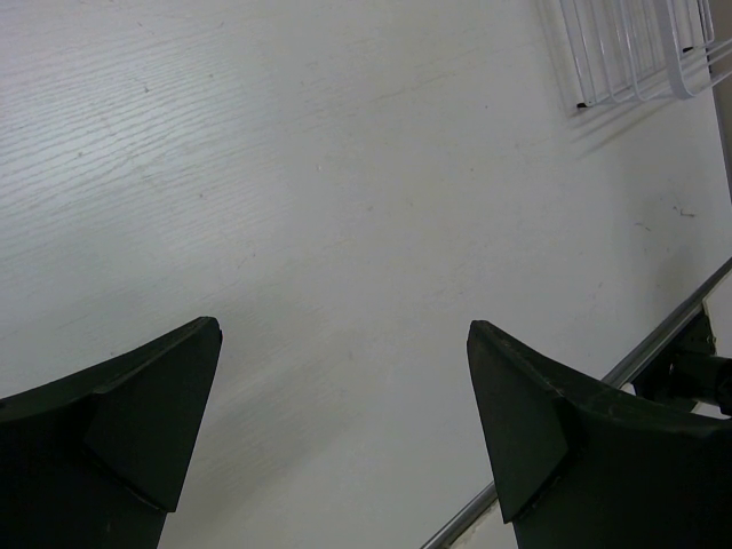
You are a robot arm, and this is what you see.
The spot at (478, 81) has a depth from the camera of 41.6 cm.
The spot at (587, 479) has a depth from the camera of 7.2 cm.
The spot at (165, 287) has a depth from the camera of 29.8 cm.
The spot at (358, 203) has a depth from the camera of 36.3 cm.
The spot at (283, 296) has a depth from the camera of 33.8 cm.
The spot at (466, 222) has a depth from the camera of 41.8 cm.
